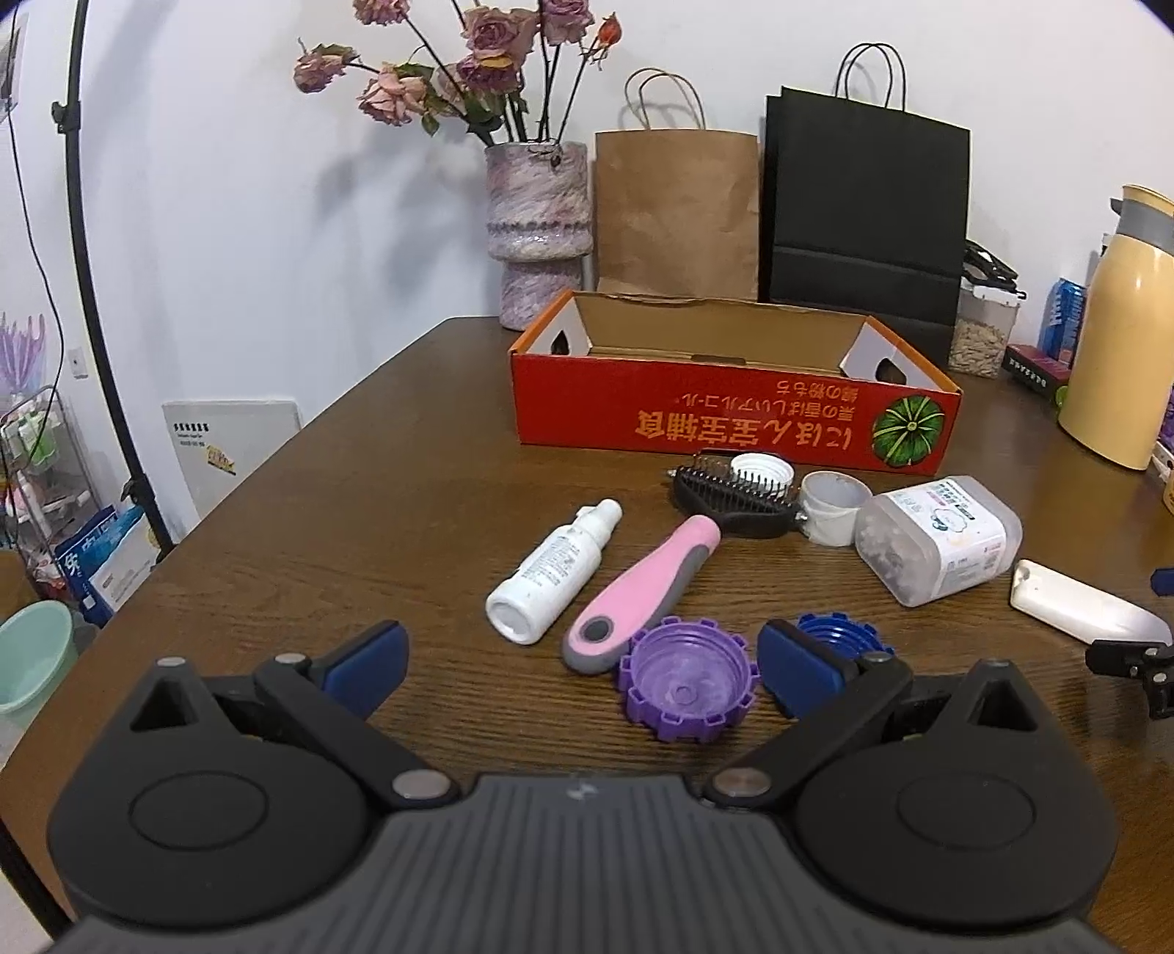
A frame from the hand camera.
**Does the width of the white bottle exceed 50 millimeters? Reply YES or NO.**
NO

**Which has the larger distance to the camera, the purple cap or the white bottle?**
white bottle

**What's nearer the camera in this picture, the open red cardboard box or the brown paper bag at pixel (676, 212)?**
open red cardboard box

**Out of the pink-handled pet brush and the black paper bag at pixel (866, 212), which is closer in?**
pink-handled pet brush

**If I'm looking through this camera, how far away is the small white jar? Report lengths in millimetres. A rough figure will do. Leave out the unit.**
285

